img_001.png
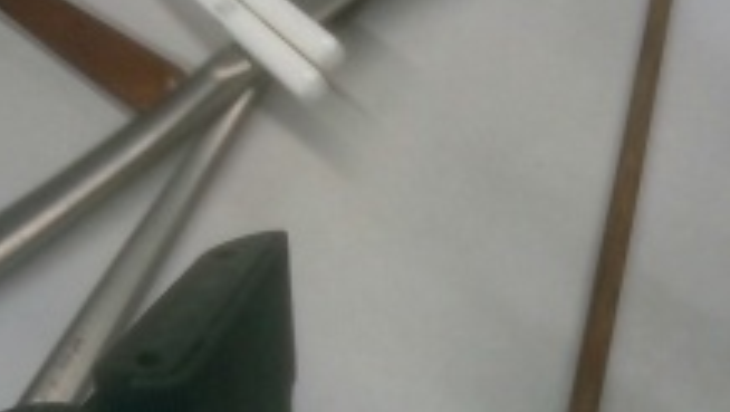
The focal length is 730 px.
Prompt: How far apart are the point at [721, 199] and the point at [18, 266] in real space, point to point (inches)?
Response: 6.7

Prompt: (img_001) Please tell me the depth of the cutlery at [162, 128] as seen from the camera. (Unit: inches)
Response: 7.2

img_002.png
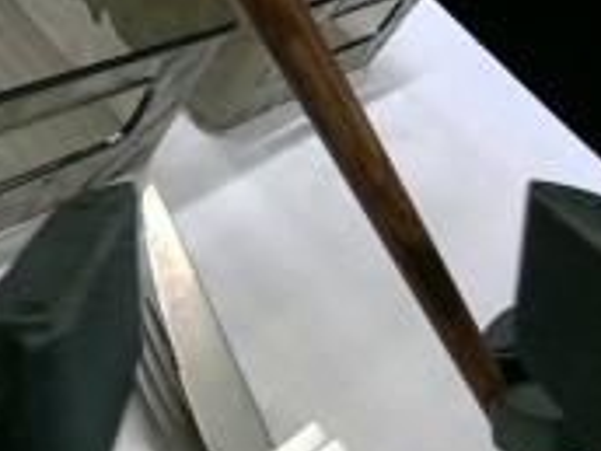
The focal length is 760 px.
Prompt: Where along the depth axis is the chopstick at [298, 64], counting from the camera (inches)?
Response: 3.4

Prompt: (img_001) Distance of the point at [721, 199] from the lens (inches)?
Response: 6.2

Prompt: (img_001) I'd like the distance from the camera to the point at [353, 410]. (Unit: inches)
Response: 6.5

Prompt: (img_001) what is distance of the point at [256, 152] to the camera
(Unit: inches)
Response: 7.4

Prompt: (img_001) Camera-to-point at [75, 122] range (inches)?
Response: 8.0

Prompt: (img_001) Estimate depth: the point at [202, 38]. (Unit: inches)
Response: 7.9

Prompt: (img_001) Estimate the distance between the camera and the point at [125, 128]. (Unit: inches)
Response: 7.4

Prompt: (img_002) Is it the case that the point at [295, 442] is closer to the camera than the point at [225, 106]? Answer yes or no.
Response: yes

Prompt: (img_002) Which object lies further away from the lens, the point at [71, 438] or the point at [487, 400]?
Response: point at [487, 400]

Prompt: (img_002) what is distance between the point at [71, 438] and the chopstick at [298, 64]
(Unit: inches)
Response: 1.9

